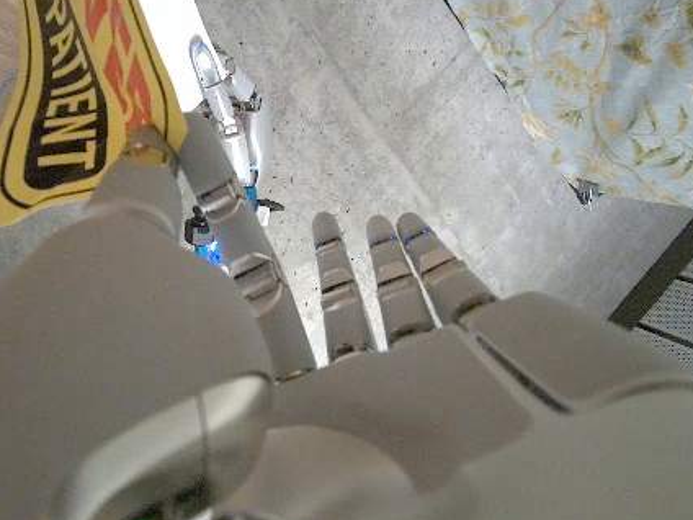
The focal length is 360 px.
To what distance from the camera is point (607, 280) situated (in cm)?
134.9

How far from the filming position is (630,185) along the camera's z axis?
796 mm

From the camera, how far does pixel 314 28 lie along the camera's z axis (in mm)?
778

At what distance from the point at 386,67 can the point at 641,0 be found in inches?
17.94

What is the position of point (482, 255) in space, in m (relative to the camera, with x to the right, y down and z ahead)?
(0.387, -0.010, 1.110)

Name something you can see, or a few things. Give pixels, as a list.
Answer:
- yellow bumper sticker [64, 90]

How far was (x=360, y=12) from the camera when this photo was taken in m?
0.81

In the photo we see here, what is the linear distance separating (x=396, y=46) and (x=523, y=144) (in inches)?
17.81

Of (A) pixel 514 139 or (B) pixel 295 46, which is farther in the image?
(A) pixel 514 139

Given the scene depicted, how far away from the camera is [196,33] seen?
0.29 meters

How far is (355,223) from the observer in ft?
3.04

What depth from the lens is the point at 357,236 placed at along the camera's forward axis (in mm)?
938

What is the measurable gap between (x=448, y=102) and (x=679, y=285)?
1.02 m

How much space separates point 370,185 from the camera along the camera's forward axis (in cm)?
91.8

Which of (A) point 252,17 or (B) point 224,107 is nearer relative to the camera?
(B) point 224,107

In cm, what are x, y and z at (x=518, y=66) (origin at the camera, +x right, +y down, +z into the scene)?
(32.8, -34.5, 75.9)

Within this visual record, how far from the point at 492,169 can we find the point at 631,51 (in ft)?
1.54

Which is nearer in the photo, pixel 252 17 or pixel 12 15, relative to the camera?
pixel 12 15
